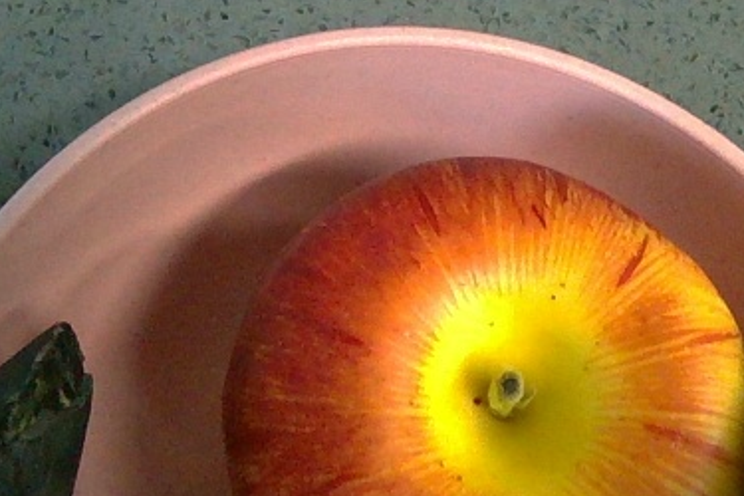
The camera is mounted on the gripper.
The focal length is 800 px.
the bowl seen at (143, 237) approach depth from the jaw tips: 27 millimeters.
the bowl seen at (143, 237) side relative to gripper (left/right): Left.
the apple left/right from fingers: 9 millimeters to the right.
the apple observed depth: 88 millimeters.
